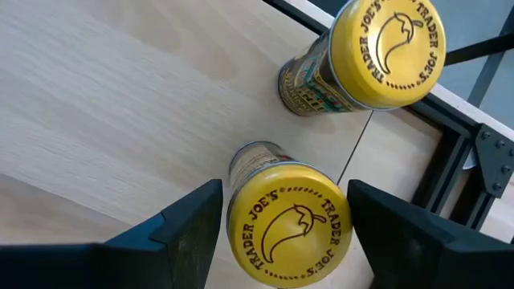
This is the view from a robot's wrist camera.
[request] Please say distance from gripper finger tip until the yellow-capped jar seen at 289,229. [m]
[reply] Estimated at 0.022 m.
